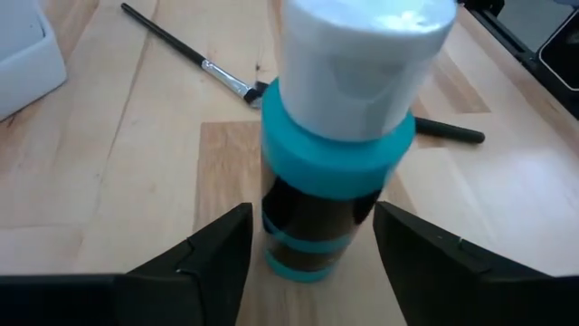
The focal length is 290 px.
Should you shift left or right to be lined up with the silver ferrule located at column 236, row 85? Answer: left
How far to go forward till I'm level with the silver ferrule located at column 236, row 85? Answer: 8.8 centimeters
